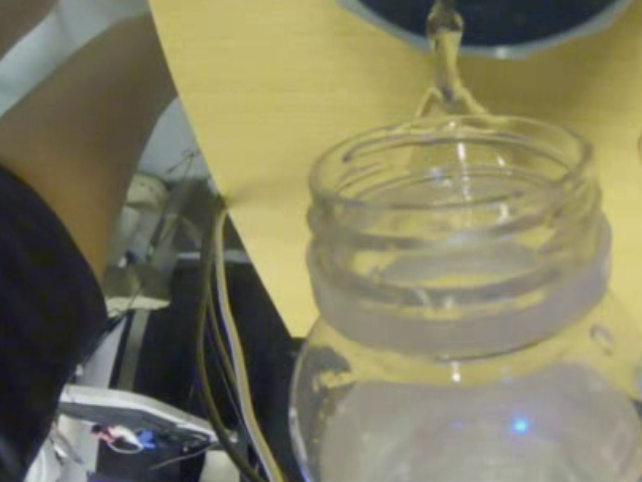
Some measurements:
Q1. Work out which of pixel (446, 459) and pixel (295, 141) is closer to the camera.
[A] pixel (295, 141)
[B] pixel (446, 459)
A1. B

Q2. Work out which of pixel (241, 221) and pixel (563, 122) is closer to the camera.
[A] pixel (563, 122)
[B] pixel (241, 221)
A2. A

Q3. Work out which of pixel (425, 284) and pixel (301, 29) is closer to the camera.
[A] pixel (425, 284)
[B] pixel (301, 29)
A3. A

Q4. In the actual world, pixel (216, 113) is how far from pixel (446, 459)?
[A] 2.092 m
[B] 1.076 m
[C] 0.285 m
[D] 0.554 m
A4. C

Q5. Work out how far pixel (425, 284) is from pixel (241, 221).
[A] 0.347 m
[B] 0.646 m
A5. A

